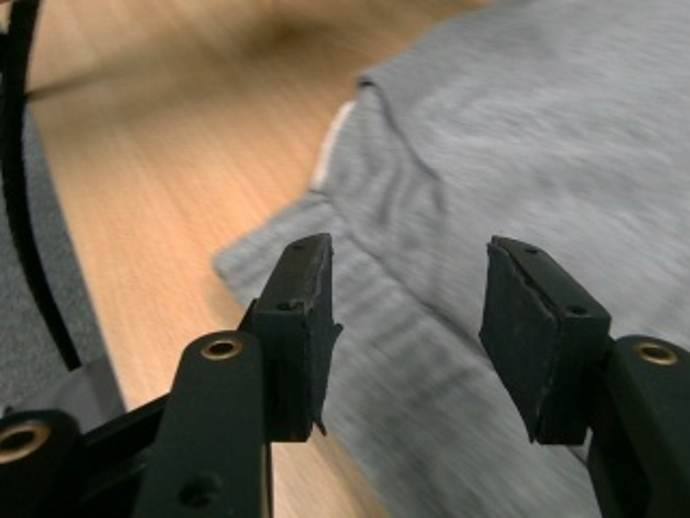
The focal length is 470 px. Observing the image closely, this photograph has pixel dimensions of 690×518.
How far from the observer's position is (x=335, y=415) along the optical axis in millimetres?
130

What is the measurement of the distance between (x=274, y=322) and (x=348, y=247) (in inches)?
3.62

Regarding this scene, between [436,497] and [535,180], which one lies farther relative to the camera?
[535,180]

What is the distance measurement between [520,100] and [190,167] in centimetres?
14.2

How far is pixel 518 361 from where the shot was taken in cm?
8.2

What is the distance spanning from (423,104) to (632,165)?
85mm

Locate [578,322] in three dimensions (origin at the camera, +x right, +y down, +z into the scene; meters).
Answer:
(0.035, 0.009, 0.068)

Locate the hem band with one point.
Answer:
(423,357)

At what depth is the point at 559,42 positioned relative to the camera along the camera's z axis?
8.53 inches

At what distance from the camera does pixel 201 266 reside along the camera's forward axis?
0.166 metres

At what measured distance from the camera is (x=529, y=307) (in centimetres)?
7.8

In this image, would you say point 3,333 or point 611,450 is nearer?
point 611,450

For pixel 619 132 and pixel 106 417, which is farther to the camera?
pixel 106 417

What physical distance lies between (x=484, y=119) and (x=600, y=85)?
0.056 metres

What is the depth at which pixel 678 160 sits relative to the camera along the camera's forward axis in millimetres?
156

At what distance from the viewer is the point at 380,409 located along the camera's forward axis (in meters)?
0.128

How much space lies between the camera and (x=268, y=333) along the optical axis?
7.2 centimetres

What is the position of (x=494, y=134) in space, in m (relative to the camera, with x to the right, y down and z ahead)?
(0.061, -0.050, 0.186)
